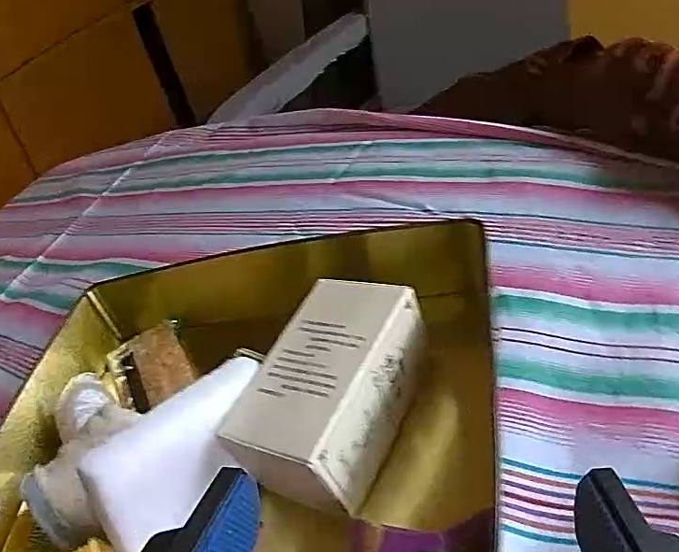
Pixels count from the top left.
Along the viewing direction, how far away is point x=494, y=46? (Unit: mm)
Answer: 898 mm
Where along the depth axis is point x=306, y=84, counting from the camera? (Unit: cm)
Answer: 88.1 cm
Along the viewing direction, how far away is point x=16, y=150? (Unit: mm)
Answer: 929 mm
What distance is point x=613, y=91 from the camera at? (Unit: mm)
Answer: 391 mm
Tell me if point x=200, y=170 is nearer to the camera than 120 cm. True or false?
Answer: true
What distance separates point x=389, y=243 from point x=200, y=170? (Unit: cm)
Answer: 35.1 cm
